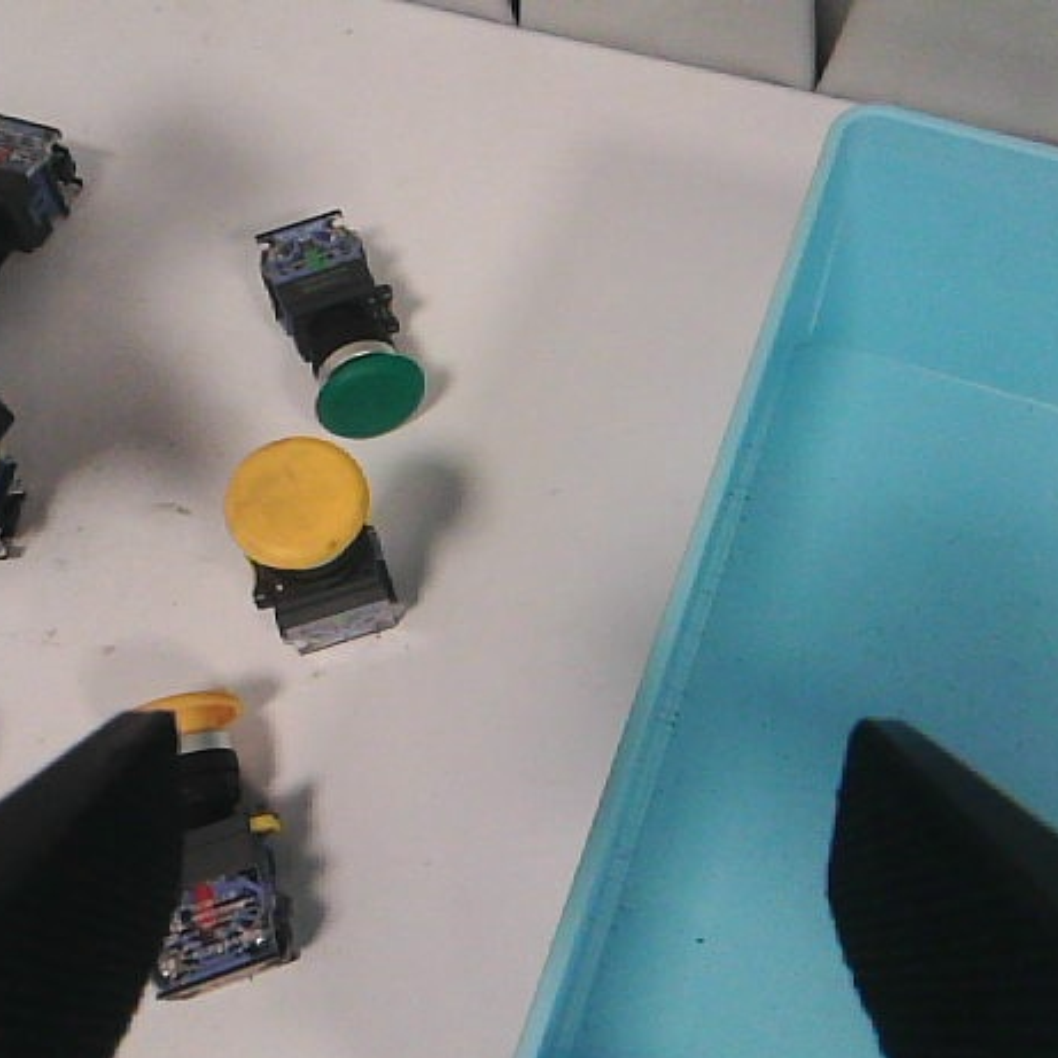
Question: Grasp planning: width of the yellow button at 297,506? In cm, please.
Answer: 3.8 cm

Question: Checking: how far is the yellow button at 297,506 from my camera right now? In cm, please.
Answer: 29.9 cm

